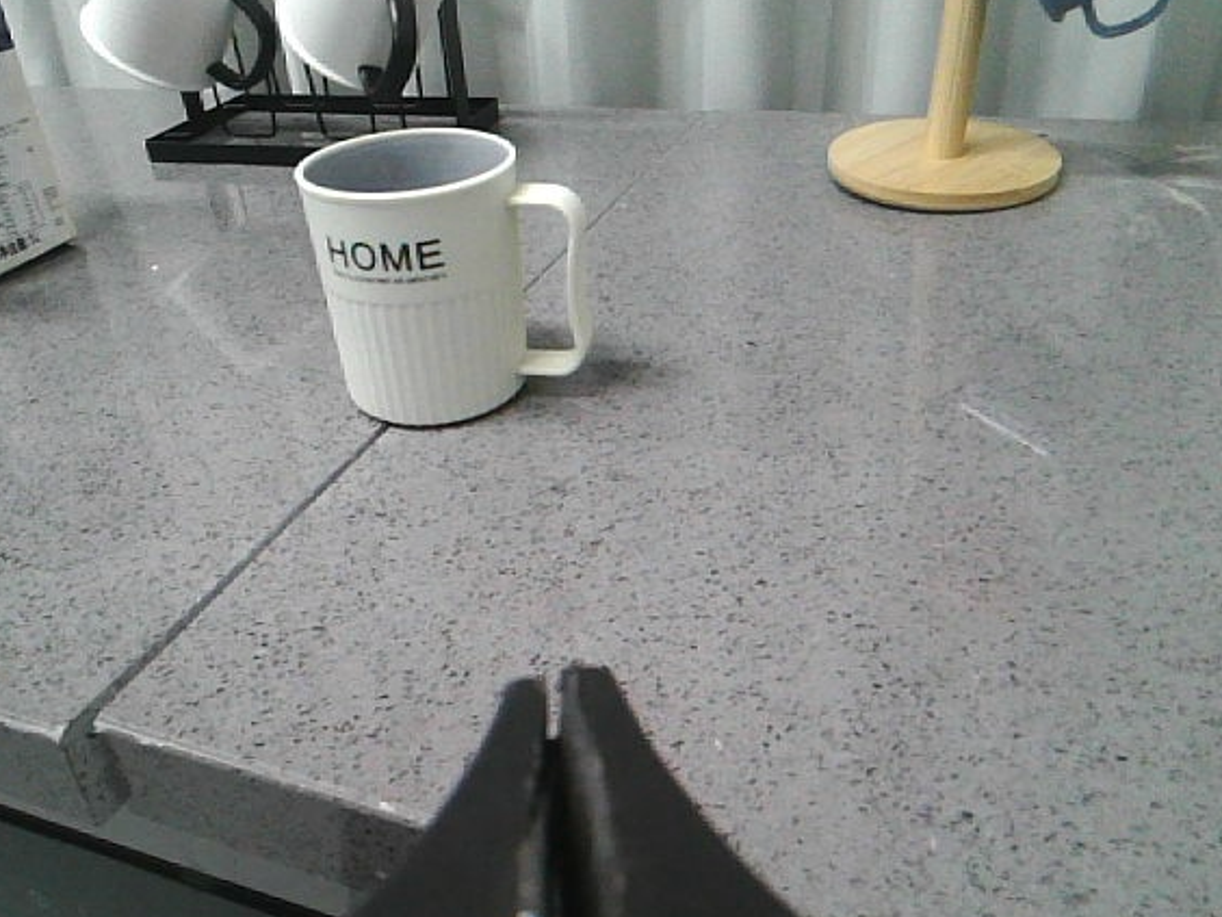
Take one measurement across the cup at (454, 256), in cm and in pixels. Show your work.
Actual size ≈ 11.5 cm
Opposite edges: (423, 128), (492, 409)
Size in pixels = sqrt((492 - 423)^2 + (409 - 128)^2) = 289 px
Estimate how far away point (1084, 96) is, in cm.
72.2
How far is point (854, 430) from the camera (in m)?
0.401
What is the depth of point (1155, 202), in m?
0.564
